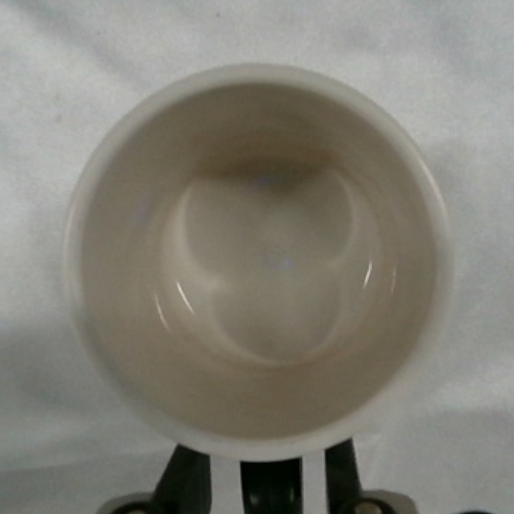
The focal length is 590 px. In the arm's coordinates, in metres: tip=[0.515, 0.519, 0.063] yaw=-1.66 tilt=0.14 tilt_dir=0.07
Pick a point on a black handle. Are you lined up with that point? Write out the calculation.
Black handle: pixel (269, 487)
Spot straight below the gripper: (265, 461)
Error right in the picture ~ 0.002 m
Error up in the picture ~ -0.004 m
Picture right, in the arm's axes = (cos(yaw), sin(yaw)) = (cos(-1.66), sin(-1.66)) = (-0.089, -0.996)
Picture up, in the arm's axes = (-sin(yaw), cos(yaw)) = (0.996, -0.089)
Move = error right * picture right + error up * picture up = 0.002 * (-0.089, -0.996) + (-0.004) * (0.996, -0.089) = (-0.004, -0.002) m
New position = tip + move = (0.515, 0.519) + (-0.004, -0.002) = (0.511, 0.517) m
Distance to move = sqrt((-0.004)**2 + (-0.002)**2) = 0.004 m
Lined up (within 0.02 m)? 0.004 < 0.02, so yes
